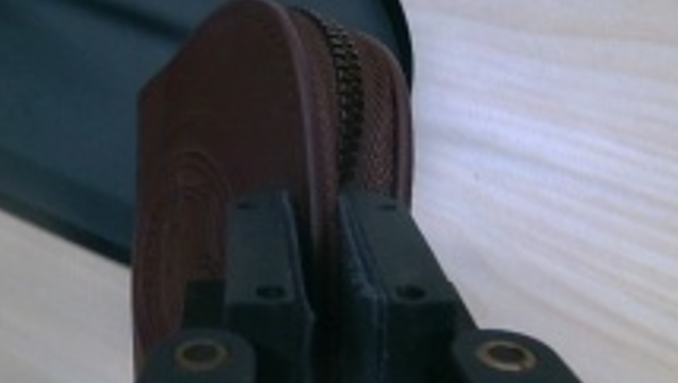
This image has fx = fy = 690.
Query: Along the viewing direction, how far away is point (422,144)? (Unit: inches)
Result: 10.9 inches.
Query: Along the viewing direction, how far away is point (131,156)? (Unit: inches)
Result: 11.0 inches.
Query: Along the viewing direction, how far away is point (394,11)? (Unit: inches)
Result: 10.5 inches.
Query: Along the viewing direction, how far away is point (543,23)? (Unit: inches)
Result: 11.0 inches.
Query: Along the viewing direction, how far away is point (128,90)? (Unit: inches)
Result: 11.0 inches.
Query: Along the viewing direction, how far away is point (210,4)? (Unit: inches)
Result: 11.0 inches.
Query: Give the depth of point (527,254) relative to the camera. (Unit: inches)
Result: 10.9 inches.
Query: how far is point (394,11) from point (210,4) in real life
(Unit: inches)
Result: 2.9 inches.
